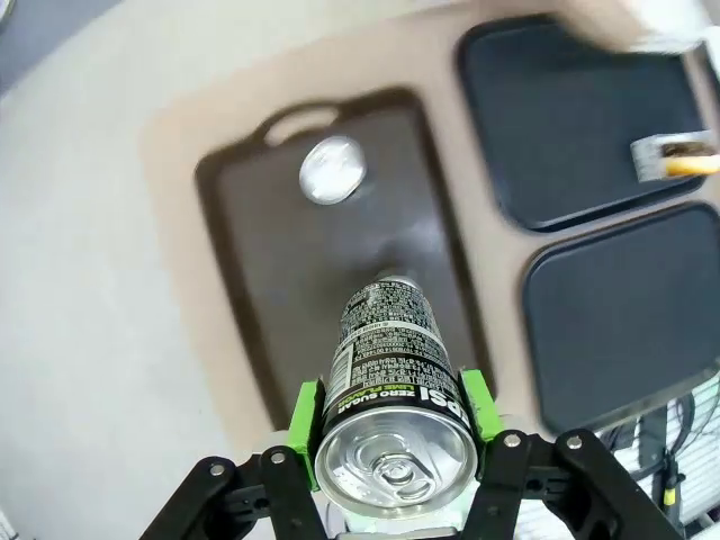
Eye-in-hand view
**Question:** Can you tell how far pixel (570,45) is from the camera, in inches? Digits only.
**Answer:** 16.0

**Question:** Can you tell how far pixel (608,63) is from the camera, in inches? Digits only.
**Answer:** 15.8

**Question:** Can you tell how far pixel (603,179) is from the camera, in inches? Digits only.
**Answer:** 16.8

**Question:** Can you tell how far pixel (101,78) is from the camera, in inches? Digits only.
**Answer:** 19.0

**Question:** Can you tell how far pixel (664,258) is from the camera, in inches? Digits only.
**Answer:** 16.9

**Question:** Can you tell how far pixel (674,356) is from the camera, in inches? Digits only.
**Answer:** 17.5

